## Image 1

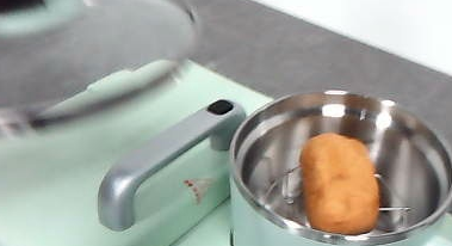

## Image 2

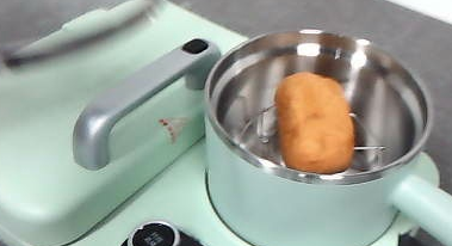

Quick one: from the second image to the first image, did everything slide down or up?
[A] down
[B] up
A
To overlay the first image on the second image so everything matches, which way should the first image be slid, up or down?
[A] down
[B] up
B
